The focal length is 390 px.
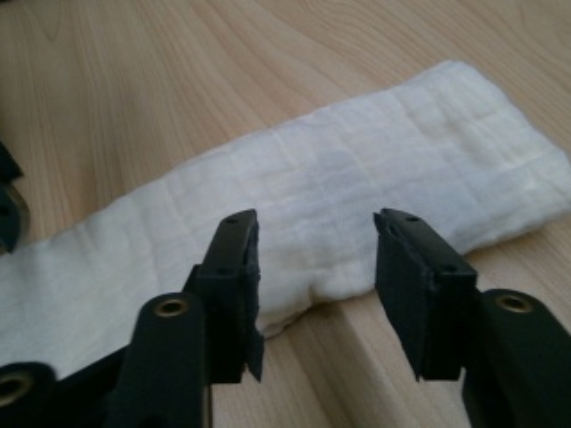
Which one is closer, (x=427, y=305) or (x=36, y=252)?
(x=427, y=305)

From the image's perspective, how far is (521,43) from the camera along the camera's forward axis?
18.6 centimetres

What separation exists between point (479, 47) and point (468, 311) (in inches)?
6.56

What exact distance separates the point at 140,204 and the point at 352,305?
8.4 centimetres

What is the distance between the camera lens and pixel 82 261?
13.4 cm

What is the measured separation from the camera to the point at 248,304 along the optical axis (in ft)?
0.246

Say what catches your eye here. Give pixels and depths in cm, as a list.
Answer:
- cloth (354, 179): 13.8 cm

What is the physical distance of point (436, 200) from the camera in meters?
0.134

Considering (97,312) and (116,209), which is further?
(116,209)

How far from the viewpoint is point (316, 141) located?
0.482ft

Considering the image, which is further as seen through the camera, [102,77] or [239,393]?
[102,77]

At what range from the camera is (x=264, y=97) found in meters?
0.182

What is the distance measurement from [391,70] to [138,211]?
0.131 meters

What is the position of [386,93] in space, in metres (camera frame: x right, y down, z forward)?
(0.042, -0.050, 0.160)

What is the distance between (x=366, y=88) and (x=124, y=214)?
0.392 feet

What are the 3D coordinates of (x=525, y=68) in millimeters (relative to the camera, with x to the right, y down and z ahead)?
(110, -67, 178)

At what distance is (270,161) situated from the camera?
14.3 centimetres

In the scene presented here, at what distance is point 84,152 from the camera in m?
0.175
